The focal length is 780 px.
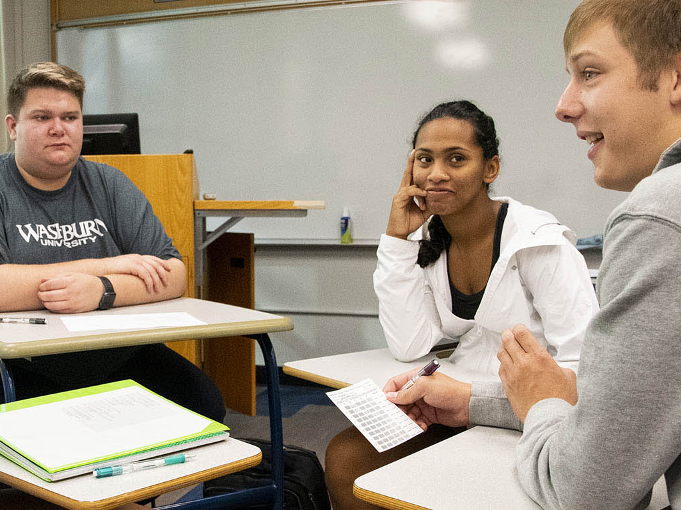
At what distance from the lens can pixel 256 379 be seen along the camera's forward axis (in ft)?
14.9

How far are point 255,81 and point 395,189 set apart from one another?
1.00 m

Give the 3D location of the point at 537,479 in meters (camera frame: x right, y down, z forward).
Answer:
(0.23, 0.27, 0.98)

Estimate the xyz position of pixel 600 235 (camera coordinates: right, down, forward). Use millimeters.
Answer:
(1262, -95, 4061)

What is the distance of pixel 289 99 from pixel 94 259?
7.94ft

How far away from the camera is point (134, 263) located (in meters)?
2.14

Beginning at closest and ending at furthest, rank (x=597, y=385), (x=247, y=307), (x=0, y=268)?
(x=597, y=385) < (x=0, y=268) < (x=247, y=307)

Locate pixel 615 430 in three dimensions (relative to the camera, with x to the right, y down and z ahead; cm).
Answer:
(27, 18, 83)

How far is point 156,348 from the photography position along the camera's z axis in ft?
7.59

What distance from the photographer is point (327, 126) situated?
4325 mm

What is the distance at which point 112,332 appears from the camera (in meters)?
1.63

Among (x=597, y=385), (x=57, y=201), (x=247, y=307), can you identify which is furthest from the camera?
(x=247, y=307)

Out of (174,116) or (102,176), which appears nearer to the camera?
(102,176)

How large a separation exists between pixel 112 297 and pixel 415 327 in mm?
786

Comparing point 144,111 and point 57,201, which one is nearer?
point 57,201

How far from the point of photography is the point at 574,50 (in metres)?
1.06

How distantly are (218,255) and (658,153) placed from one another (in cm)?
292

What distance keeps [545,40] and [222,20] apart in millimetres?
1724

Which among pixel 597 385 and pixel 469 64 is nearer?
pixel 597 385

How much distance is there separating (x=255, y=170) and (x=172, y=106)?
65 centimetres

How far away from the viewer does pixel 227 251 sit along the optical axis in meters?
3.75

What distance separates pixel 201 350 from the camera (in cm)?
327

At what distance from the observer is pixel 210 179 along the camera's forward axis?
177 inches
